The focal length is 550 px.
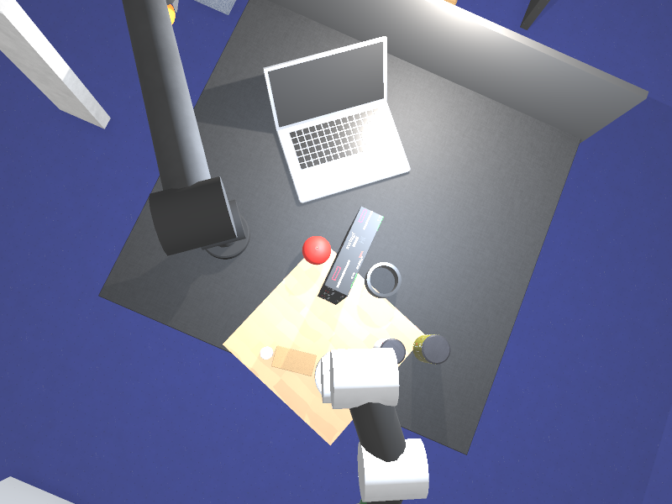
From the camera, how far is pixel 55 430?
7.407ft

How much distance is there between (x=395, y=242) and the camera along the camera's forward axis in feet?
5.020

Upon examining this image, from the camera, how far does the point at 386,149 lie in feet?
5.110

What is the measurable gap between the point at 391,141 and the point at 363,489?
0.936 meters

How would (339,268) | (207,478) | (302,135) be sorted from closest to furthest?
(339,268), (302,135), (207,478)

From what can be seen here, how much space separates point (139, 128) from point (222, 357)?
1091mm

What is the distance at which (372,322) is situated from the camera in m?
1.490

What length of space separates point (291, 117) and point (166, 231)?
793 millimetres

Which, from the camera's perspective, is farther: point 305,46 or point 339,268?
point 305,46

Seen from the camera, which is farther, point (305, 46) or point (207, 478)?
point (207, 478)

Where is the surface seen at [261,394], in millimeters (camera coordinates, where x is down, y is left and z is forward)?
(605, 316, 2347)

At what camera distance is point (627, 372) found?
249.4 centimetres

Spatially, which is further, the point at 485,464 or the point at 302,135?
the point at 485,464

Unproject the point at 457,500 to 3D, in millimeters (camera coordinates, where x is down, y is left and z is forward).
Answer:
(1055, -516, 2346)

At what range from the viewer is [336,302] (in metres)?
1.427

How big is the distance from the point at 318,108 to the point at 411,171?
0.313 metres

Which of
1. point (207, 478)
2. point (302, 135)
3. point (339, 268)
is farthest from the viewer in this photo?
point (207, 478)

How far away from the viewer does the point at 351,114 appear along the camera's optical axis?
5.135ft

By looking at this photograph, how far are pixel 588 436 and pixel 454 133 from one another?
1.623 m

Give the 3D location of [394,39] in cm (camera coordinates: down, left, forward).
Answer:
(-59.2, -16.3, 154.1)

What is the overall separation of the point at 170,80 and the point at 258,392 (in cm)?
168.2

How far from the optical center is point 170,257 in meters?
1.472

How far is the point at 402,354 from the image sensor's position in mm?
1361
